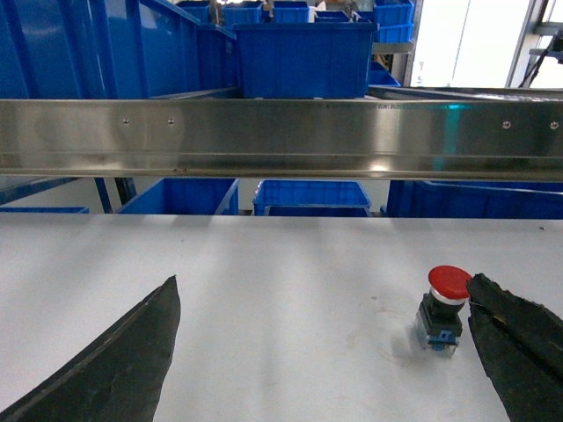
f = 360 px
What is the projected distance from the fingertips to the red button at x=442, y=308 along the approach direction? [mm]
About 143 mm.
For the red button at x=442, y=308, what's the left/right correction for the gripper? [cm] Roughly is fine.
For the red button at x=442, y=308: 12 cm to the right.
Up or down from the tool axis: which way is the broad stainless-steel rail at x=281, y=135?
In the end effector's frame, the vertical direction toward the broad stainless-steel rail at x=281, y=135 is down.
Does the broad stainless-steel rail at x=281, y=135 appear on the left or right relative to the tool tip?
That's left.
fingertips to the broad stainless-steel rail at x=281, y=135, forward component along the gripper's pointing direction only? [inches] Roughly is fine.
Approx. 14 in.
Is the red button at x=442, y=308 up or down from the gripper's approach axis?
In the gripper frame, the vertical direction toward the red button at x=442, y=308 is down.
